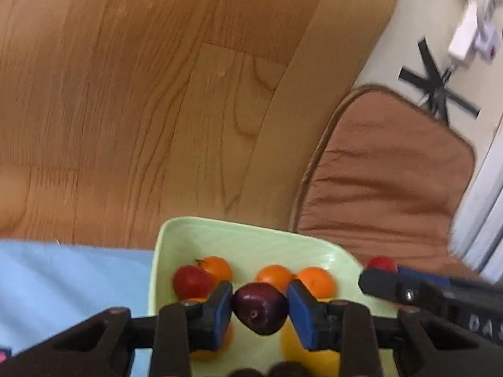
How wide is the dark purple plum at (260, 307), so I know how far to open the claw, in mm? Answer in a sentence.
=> In reality, the dark purple plum at (260, 307) is 26 millimeters wide.
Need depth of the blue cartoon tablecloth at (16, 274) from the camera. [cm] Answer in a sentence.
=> The range from the camera to the blue cartoon tablecloth at (16, 274) is 20 centimeters.
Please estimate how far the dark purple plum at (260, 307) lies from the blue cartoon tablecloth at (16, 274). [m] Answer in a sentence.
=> In the real scene, the dark purple plum at (260, 307) and the blue cartoon tablecloth at (16, 274) are separated by 0.20 meters, point to point.
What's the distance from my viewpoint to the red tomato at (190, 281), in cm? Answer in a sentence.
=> The camera sees the red tomato at (190, 281) at a depth of 24 centimeters.
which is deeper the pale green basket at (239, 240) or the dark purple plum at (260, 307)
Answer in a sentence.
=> Given the pale green basket at (239, 240) and the dark purple plum at (260, 307), the farther one from the lens is the pale green basket.
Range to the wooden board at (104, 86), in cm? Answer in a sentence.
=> The distance between the lens and the wooden board at (104, 86) is 25 centimeters.
